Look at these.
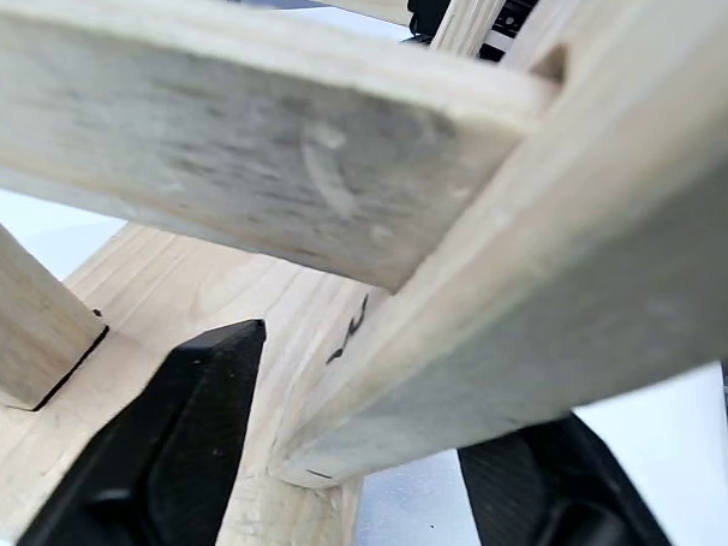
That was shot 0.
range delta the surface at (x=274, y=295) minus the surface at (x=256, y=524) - 0.067 metres
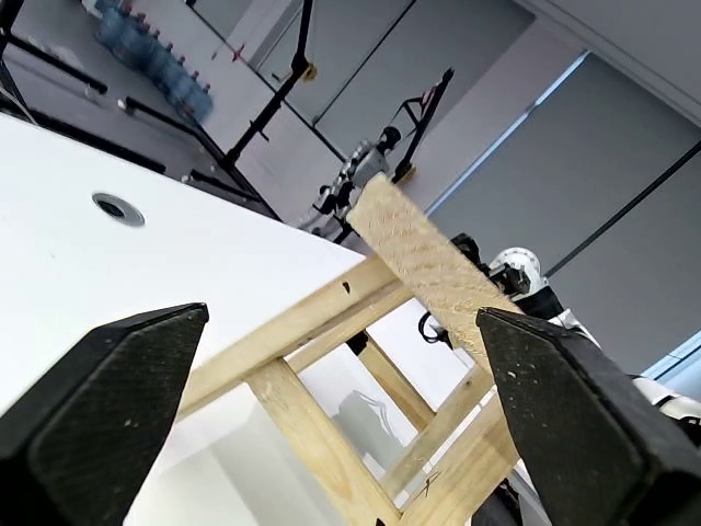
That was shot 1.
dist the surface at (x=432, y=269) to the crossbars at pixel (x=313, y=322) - 0.071 metres
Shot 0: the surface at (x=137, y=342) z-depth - 0.133 metres
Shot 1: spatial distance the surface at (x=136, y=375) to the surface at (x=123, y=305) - 0.288 metres
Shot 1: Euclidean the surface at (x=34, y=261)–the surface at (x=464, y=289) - 0.332 metres
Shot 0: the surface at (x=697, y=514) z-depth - 0.160 metres
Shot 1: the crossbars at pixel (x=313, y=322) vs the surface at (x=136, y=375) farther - The crossbars at pixel (x=313, y=322)
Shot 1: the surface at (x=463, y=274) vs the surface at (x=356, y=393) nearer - The surface at (x=463, y=274)
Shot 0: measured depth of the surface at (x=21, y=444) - 0.105 metres
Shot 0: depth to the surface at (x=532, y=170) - 0.037 metres
